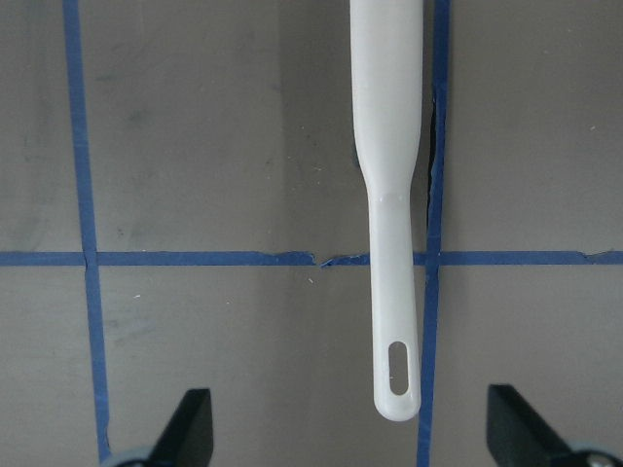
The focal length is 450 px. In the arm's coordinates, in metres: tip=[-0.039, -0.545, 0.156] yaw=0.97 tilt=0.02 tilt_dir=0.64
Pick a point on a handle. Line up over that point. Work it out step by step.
Handle: pixel (394, 325)
Where the gripper would land: (326, 293)
Offset right in the picture ~ 0.033 m
Offset up in the picture ~ 0.002 m
Picture right, in the arm's axes = (cos(yaw), sin(yaw)) = (cos(0.97), sin(0.97)) = (0.565, 0.825)
Picture up, in the arm's axes = (-sin(yaw), cos(yaw)) = (-0.825, 0.565)
Move = offset right * picture right + offset up * picture up = 0.033 * (0.565, 0.825) + 0.002 * (-0.825, 0.565) = (0.017, 0.028) m
Goal = tip + move = (-0.039, -0.545) + (0.017, 0.028) = (-0.022, -0.517) m
Length of the move = sqrt(0.017**2 + 0.028**2) = 0.033 m
Lined up before the move (within 0.02 m)? 0.033 >= 0.02, so no
